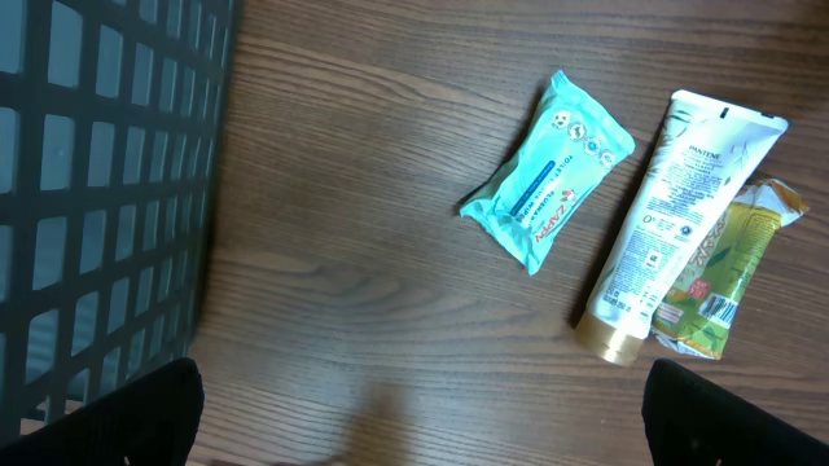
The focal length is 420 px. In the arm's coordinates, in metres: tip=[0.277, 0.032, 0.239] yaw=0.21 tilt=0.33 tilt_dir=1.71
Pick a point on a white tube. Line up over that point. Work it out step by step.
White tube: pixel (718, 137)
Going straight down, the gripper lands at: (407, 236)
Error right in the picture ≈ 0.229 m
Error up in the picture ≈ 0.080 m
Picture right, in the arm's axes = (cos(yaw), sin(yaw)) = (cos(0.21), sin(0.21)) = (0.978, 0.208)
Picture up, in the arm's axes = (-sin(yaw), cos(yaw)) = (-0.208, 0.978)
Move = error right × picture right + error up × picture up = 0.229 × (0.978, 0.208) + 0.080 × (-0.208, 0.978) = (0.207, 0.126) m
New position = tip + move = (0.277, 0.032) + (0.207, 0.126) = (0.484, 0.158) m
Length of the move = √(0.207² + 0.126²) = 0.242 m
Lined up before moving (within 0.02 m)? 0.242 ≥ 0.02, so no
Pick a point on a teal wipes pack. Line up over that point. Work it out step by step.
Teal wipes pack: pixel (577, 144)
Going straight down, the gripper lands at: (407, 236)
Error right in the picture ≈ 0.122 m
Error up in the picture ≈ 0.073 m
Picture right, in the arm's axes = (cos(yaw), sin(yaw)) = (cos(0.21), sin(0.21)) = (0.978, 0.208)
Picture up, in the arm's axes = (-sin(yaw), cos(yaw)) = (-0.208, 0.978)
Move = error right × picture right + error up × picture up = 0.122 × (0.978, 0.208) + 0.073 × (-0.208, 0.978) = (0.104, 0.097) m
New position = tip + move = (0.277, 0.032) + (0.104, 0.097) = (0.381, 0.129) m
Length of the move = √(0.104² + 0.097²) = 0.142 m
Lined up before moving (within 0.02 m)? 0.142 ≥ 0.02, so no
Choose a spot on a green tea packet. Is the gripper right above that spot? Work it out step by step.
Green tea packet: pixel (694, 316)
Going straight down, the gripper lands at: (407, 236)
Error right in the picture ≈ 0.208 m
Error up in the picture ≈ -0.050 m
Picture right, in the arm's axes = (cos(yaw), sin(yaw)) = (cos(0.21), sin(0.21)) = (0.978, 0.208)
Picture up, in the arm's axes = (-sin(yaw), cos(yaw)) = (-0.208, 0.978)
Move = error right × picture right + error up × picture up = 0.208 × (0.978, 0.208) + (-0.050) × (-0.208, 0.978) = (0.214, -0.006) m
New position = tip + move = (0.277, 0.032) + (0.214, -0.006) = (0.491, 0.026) m
Length of the move = √(0.214² + (-0.006)²) = 0.214 m
Lined up (within 0.02 m)? 0.214 ≥ 0.02, so no
